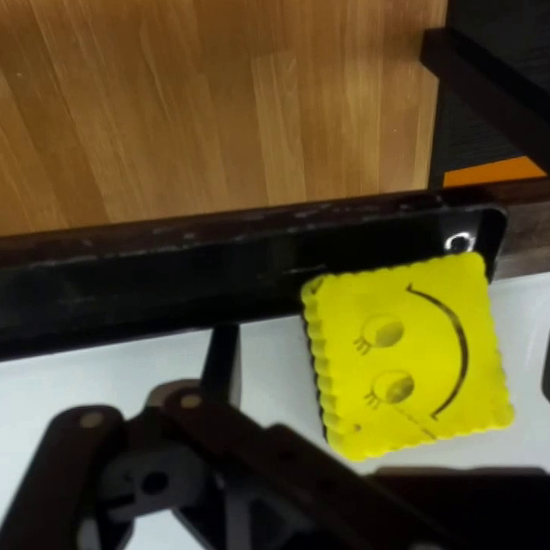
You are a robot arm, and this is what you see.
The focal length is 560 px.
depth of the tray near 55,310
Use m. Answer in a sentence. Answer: The tray near 55,310 has a depth from the camera of 0.159 m.
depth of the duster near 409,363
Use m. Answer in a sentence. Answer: The duster near 409,363 has a depth from the camera of 0.153 m.
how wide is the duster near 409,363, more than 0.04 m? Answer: yep
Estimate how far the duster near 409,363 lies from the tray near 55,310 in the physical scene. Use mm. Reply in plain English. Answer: Straight-line distance, the tray near 55,310 to the duster near 409,363: 101 mm.
